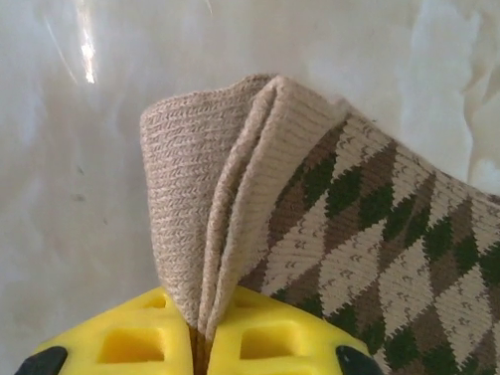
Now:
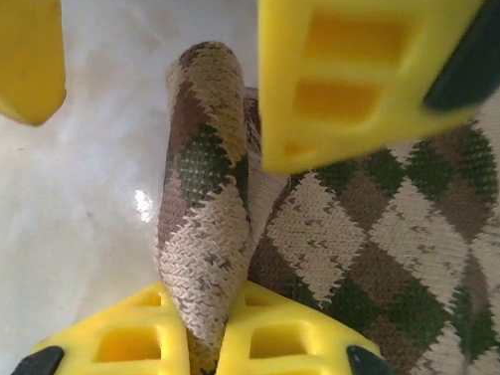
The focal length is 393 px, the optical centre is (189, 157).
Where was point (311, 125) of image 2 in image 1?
moved
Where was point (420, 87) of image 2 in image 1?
out of view
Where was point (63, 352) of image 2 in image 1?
on the gripper
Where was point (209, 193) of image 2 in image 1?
moved
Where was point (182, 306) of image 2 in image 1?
moved
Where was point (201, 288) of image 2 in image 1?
moved
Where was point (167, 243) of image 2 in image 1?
moved
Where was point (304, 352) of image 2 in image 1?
on the gripper
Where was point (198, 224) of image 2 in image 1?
moved
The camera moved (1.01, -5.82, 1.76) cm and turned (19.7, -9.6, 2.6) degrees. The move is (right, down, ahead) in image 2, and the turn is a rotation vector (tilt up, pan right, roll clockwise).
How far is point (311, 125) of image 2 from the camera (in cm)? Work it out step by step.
In image 1: it moved, so can't triangulate
Depth ≈ 5.6 cm
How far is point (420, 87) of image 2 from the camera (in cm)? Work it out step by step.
In image 1: out of view, so can't triangulate
Depth ≈ 4.5 cm
